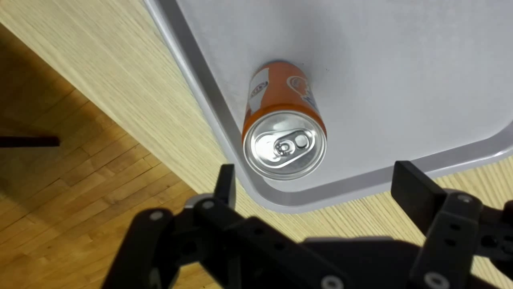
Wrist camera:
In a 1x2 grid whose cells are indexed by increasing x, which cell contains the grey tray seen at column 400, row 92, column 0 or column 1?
Column 1
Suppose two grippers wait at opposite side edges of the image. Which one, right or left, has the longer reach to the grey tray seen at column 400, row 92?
Left
